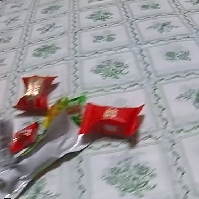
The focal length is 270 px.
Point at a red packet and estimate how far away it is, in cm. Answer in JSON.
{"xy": [110, 120], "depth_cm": 28.3}
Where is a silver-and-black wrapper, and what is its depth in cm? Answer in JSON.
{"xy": [0, 147], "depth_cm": 29.5}
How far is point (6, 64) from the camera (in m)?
0.439
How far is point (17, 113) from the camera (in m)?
0.356
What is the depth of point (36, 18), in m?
0.531
